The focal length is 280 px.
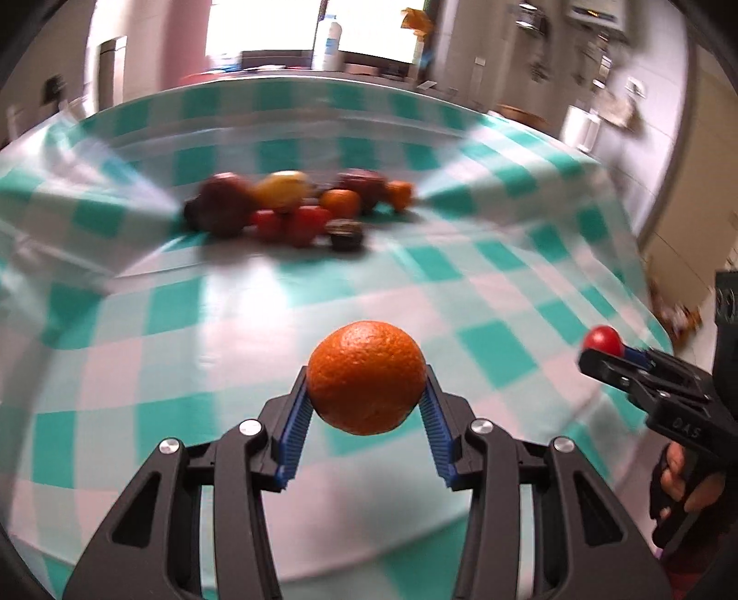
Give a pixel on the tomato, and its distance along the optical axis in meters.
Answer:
[602, 340], 0.141 meters

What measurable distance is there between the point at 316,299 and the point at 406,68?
1224 millimetres

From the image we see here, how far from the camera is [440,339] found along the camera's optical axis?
0.671ft

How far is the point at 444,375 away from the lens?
18.0 centimetres

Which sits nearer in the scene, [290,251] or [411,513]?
[411,513]

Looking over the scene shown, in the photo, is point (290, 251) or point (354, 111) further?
point (354, 111)

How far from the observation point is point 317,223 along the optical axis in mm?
250

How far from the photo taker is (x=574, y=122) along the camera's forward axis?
0.737 meters

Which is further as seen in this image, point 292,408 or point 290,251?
point 290,251

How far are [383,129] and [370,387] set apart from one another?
0.428 m

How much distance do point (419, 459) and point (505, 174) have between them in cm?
40.8

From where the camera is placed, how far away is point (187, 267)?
0.723 ft

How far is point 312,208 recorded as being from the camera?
0.252 metres

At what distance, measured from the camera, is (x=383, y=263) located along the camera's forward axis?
0.866ft

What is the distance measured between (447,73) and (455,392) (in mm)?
1309

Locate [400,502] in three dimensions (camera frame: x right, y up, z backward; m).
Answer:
(0.016, -0.100, -0.117)

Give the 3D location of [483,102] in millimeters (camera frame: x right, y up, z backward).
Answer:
(502, 880, -936)

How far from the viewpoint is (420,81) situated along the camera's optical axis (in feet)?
2.667
